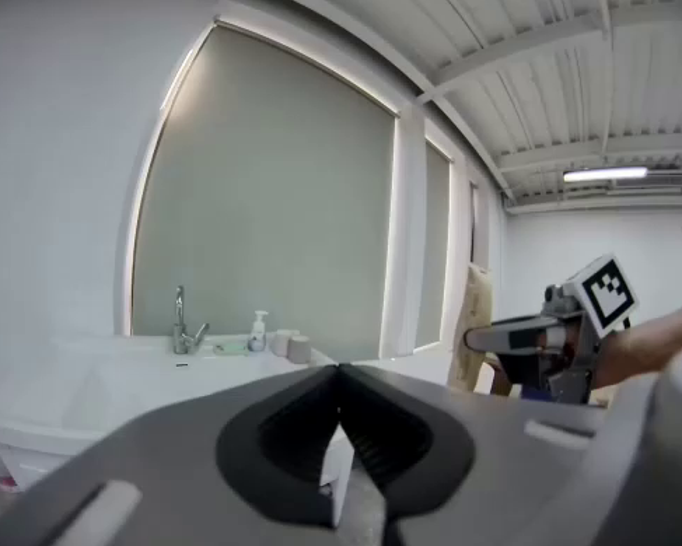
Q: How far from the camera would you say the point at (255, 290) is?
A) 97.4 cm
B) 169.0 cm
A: A)
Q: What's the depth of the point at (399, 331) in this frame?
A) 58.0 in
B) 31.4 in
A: A)
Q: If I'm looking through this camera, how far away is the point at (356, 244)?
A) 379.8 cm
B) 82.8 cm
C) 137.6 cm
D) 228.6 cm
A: C)
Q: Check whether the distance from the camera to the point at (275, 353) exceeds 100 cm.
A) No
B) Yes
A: A)
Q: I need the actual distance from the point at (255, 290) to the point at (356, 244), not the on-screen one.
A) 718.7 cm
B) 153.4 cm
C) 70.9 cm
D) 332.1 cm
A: C)
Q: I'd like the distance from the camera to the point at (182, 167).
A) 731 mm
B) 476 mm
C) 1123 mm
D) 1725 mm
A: A)
